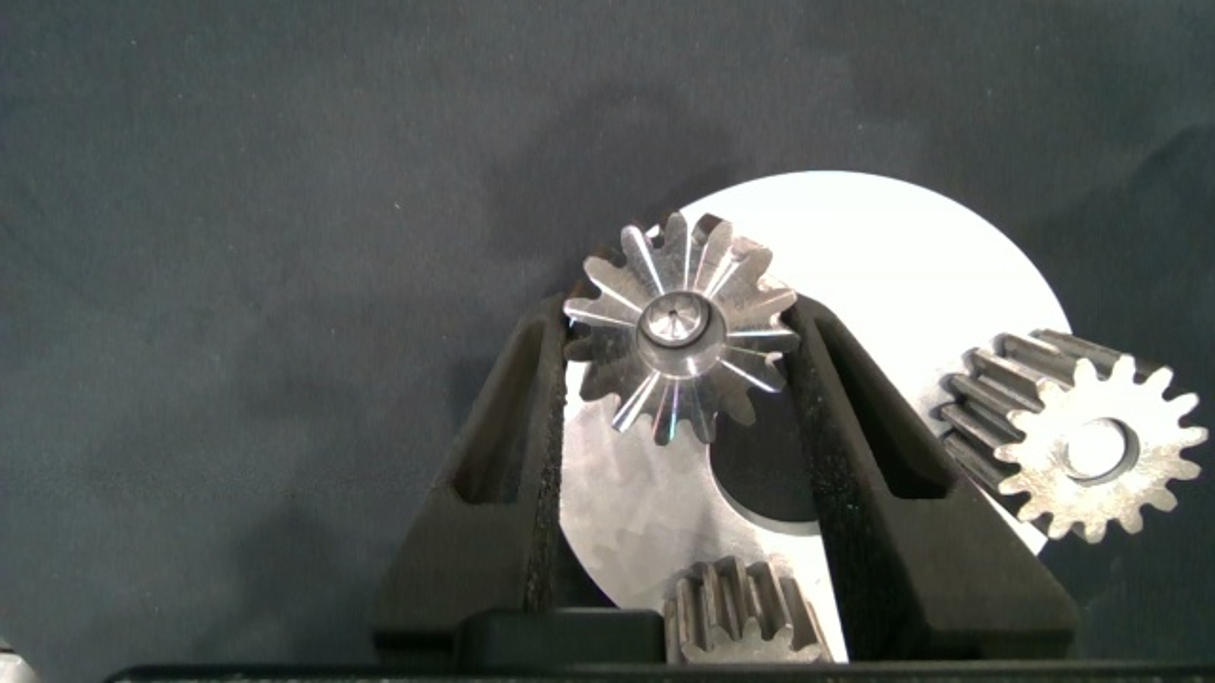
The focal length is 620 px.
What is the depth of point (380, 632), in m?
0.06
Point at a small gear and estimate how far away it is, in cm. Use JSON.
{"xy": [686, 342], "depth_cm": 10.9}
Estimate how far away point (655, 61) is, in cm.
14.7
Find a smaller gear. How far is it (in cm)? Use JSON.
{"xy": [741, 617], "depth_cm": 14.4}
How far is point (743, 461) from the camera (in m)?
0.16
